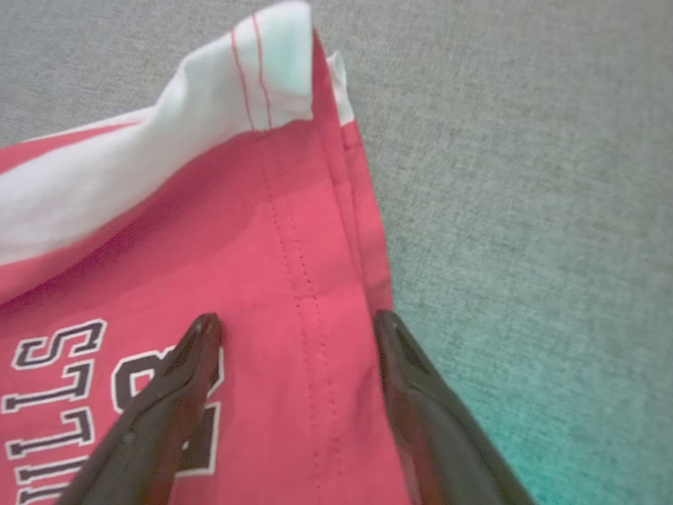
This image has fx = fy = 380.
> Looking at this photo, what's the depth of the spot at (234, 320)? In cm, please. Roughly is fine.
10
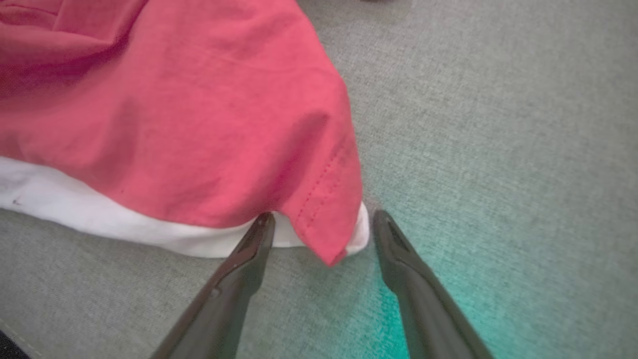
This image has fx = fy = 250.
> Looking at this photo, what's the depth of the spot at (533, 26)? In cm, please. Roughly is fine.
13
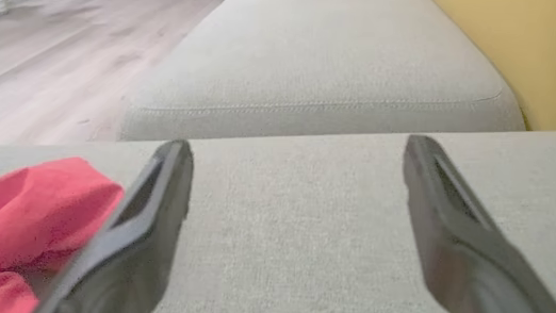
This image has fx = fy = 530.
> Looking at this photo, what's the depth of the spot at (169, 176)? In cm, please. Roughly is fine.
10
